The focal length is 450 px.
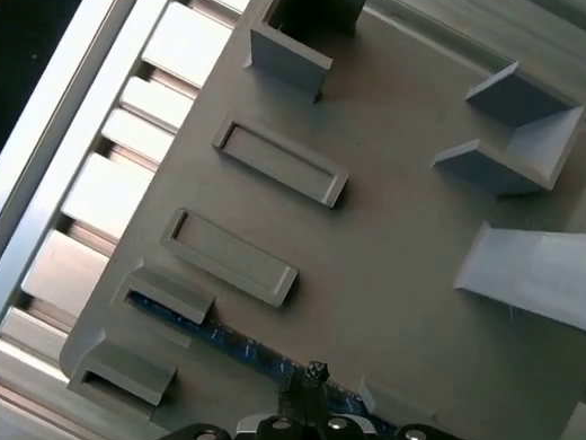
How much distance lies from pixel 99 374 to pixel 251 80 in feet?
0.45

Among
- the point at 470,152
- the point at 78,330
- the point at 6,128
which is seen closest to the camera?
the point at 470,152

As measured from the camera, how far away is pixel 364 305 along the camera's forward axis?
0.20 m

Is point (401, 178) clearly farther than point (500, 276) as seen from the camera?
Yes

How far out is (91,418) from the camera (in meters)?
0.20

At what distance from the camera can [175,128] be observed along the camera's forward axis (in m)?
0.20

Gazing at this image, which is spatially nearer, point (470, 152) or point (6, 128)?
point (470, 152)

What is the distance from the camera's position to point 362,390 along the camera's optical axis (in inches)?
7.67

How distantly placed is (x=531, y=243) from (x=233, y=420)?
0.14 m

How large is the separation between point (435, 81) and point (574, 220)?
0.292 feet

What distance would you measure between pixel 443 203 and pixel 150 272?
0.434 ft

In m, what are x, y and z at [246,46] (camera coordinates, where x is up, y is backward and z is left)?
(0.078, -0.197, 0.021)

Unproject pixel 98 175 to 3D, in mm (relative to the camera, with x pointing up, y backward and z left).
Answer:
(20, -198, 89)

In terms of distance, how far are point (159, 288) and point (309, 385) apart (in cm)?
6.8

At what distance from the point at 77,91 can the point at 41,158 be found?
0.113 ft

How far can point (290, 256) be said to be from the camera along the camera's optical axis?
19.9 cm

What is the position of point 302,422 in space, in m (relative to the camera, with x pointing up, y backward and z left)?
(-0.056, -0.125, -0.003)

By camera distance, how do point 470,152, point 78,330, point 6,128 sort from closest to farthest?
point 470,152
point 78,330
point 6,128

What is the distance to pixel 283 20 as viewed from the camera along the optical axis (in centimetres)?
18.0

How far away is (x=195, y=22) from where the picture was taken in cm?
20.0

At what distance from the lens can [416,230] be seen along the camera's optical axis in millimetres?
203

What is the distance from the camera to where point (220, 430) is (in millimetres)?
111

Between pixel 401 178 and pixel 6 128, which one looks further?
pixel 6 128
